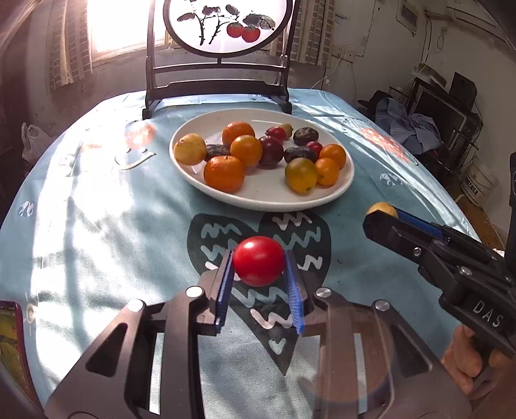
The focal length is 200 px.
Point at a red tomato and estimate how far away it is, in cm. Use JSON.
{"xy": [258, 259], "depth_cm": 10.5}
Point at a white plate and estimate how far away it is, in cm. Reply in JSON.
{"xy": [264, 191], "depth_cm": 23.1}
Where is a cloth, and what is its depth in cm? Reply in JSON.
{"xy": [94, 236], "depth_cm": 15.9}
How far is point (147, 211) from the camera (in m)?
0.195
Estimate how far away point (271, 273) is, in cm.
10.6
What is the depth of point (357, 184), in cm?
28.0
